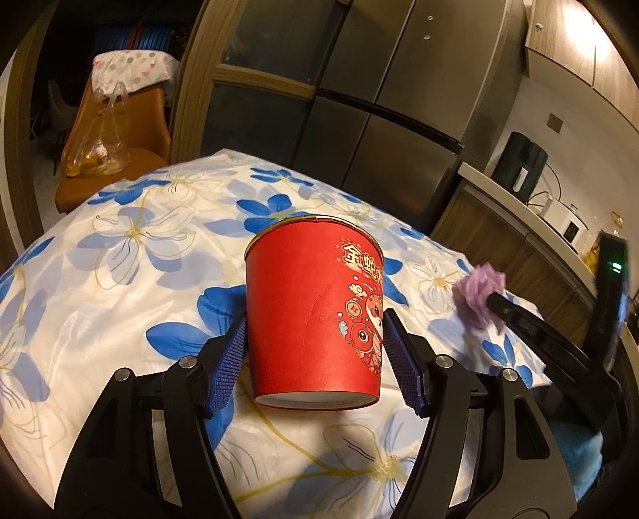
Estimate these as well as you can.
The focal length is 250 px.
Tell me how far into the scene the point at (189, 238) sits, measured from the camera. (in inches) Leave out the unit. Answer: 7.2
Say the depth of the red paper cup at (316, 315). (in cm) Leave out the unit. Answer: 8.6
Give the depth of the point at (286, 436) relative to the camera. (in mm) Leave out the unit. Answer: 98
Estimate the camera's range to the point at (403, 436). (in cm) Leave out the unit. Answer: 11.4
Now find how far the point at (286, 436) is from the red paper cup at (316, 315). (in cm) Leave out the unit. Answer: 7.3
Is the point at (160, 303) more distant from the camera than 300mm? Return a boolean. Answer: false
